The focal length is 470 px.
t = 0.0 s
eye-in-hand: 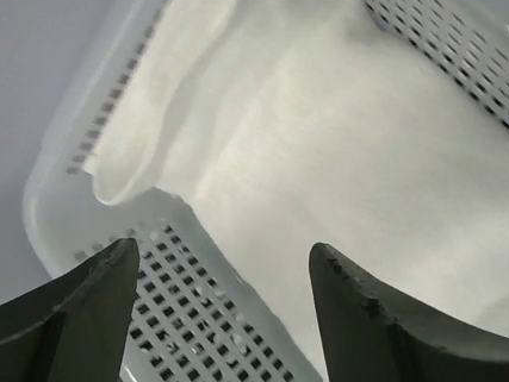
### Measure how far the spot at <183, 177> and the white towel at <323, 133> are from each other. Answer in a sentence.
The spot at <183, 177> and the white towel at <323, 133> are 9.8 centimeters apart.

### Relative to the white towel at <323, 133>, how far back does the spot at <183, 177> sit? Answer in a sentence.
The camera's distance to the spot at <183, 177> is greater than its distance to the white towel at <323, 133> by 4.2 centimeters.

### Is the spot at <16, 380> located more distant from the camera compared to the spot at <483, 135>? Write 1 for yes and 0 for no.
0

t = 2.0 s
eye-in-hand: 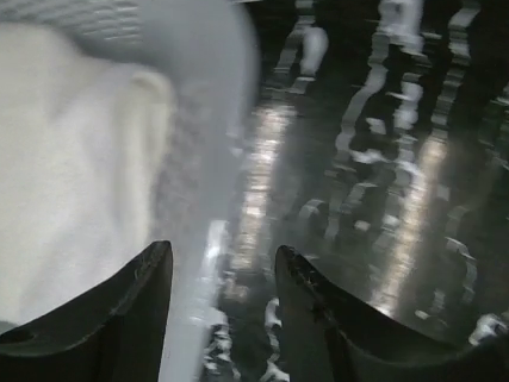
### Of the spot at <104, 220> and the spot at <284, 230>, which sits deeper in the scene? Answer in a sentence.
For the spot at <104, 220> versus the spot at <284, 230>, the deeper object is the spot at <284, 230>.

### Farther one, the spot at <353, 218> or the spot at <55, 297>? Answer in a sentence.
Seen from the camera, of the spot at <353, 218> and the spot at <55, 297> the further one is the spot at <353, 218>.

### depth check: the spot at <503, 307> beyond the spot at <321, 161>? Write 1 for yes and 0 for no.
1

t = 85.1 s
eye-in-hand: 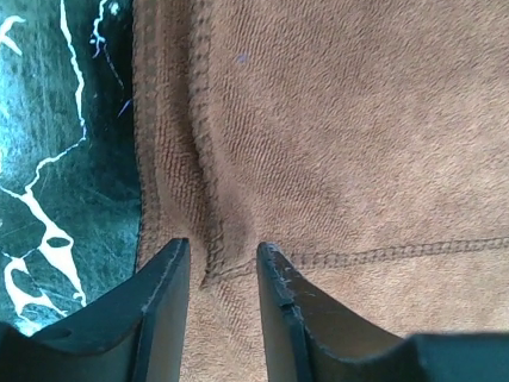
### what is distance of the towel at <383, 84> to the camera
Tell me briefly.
The depth of the towel at <383, 84> is 16.0 centimeters.

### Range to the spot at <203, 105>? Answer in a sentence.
The spot at <203, 105> has a depth from the camera of 14.0 centimeters.

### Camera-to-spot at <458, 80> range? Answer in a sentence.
In this image, the depth of the spot at <458, 80> is roughly 16.8 centimeters.

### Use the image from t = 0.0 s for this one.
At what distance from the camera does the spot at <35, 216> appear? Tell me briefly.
The spot at <35, 216> sits 28.4 centimeters from the camera.

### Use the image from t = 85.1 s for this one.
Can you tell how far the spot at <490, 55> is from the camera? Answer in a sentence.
The spot at <490, 55> lies at roughly 16.9 centimeters from the camera.

